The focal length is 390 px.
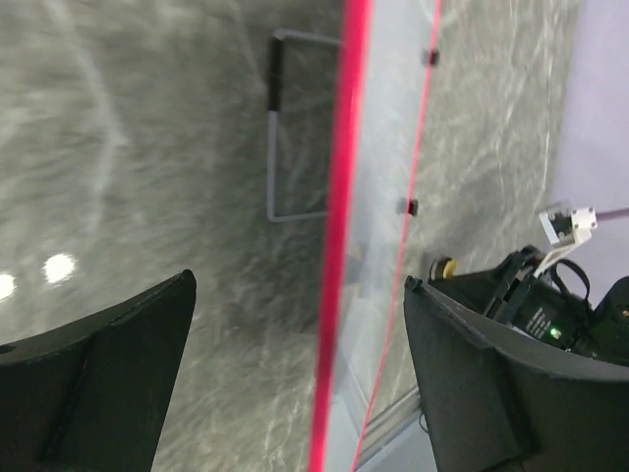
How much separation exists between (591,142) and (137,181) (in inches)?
27.32

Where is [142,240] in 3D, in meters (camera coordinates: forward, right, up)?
(0.282, -0.125, -0.001)

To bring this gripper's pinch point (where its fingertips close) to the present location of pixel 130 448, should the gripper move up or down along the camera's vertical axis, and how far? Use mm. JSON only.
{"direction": "down", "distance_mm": 37}

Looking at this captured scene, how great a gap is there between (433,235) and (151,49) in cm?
37.6

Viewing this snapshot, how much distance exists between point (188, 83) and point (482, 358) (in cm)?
26.0

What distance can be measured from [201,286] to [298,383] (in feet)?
0.58

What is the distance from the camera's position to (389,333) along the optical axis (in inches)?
19.68

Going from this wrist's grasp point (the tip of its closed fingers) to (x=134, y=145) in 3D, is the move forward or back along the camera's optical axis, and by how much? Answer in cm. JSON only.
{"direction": "forward", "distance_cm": 11.0}

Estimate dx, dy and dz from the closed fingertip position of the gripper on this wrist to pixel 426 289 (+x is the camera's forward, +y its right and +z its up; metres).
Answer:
(-0.023, 0.043, 0.001)

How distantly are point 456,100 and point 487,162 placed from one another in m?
0.12

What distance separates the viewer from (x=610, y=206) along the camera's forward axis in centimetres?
63.9

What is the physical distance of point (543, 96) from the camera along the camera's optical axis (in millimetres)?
549

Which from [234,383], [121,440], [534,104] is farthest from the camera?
[534,104]

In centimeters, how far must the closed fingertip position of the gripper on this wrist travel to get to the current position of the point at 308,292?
24.7

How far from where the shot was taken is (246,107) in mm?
298

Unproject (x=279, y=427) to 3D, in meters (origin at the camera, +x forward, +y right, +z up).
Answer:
(0.430, -0.038, -0.212)

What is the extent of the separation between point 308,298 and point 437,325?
29.2cm

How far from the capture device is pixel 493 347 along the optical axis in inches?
3.20

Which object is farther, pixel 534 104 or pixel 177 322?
pixel 534 104

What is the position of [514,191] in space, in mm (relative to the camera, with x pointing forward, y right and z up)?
(580, 306, 72)

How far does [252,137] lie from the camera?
1.010 feet

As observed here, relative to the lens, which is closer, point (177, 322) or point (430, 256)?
point (177, 322)

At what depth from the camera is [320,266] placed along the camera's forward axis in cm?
39.3

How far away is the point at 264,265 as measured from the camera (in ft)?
1.16

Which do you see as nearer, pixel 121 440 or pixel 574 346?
pixel 121 440

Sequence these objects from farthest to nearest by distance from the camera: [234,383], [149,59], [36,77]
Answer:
[234,383] > [149,59] > [36,77]

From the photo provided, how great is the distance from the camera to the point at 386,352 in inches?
20.02
